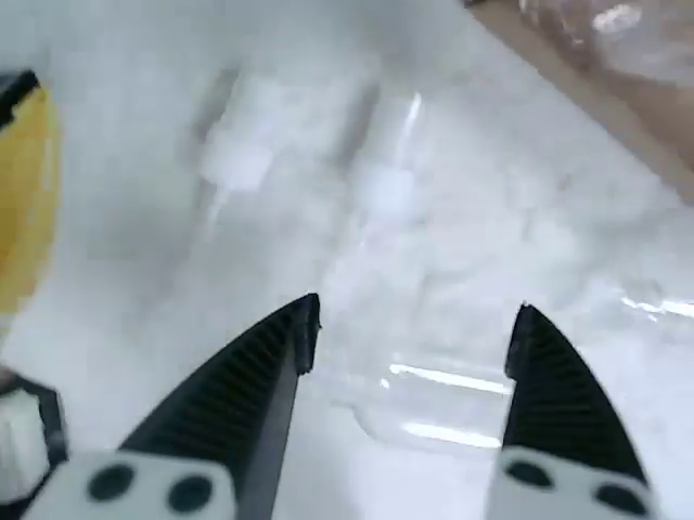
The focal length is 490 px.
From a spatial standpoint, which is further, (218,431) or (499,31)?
(499,31)

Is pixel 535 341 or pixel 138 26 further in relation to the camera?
pixel 138 26

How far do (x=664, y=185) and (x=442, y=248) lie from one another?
0.09 meters

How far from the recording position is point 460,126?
178 millimetres

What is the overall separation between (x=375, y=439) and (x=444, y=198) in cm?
11.9

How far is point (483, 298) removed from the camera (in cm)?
20.3

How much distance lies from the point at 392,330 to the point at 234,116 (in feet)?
0.35

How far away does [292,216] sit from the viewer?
19.0 cm

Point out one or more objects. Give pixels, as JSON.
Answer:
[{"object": "clear bottle", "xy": [439, 404]}]

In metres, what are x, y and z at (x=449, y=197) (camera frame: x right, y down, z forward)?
(0.035, -0.024, 0.188)

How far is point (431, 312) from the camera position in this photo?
0.20 metres

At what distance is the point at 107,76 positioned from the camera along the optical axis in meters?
0.17

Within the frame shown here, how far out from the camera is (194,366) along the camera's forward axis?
0.21m

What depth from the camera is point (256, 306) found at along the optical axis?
8.03 inches

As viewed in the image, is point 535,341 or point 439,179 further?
point 439,179

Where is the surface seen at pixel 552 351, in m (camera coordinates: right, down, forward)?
(0.044, 0.020, 0.110)

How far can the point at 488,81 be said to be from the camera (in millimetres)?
173

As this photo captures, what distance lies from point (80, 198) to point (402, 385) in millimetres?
152
